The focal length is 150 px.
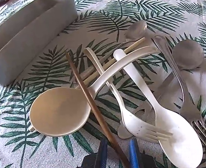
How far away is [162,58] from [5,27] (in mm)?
306

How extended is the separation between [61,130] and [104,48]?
13.1cm

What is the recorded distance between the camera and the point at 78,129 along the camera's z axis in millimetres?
124

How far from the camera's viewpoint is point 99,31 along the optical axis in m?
0.24

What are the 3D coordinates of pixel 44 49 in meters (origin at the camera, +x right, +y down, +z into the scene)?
(-0.097, -0.060, 0.230)

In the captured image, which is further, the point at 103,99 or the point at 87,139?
the point at 103,99

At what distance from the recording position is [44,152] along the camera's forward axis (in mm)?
127

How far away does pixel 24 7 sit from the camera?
0.27m

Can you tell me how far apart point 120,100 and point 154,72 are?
61 mm

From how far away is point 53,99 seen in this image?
0.14m

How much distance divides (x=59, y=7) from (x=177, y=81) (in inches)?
8.67

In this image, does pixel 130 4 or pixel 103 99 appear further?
pixel 130 4

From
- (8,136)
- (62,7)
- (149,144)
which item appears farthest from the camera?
(62,7)

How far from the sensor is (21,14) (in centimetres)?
26.9

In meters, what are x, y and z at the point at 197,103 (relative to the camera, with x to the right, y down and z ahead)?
(0.103, 0.018, 0.135)

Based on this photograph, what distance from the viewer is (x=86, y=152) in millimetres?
122

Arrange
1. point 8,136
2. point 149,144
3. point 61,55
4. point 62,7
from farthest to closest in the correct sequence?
1. point 62,7
2. point 61,55
3. point 8,136
4. point 149,144

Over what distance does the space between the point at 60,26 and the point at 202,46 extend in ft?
0.80

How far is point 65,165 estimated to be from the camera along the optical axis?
117 millimetres

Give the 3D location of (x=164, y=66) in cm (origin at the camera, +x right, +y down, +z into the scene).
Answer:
(7.6, -2.3, 17.2)

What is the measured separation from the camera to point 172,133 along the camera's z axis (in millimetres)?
111

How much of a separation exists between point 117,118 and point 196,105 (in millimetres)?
87

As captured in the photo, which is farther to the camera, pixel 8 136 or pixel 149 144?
pixel 8 136
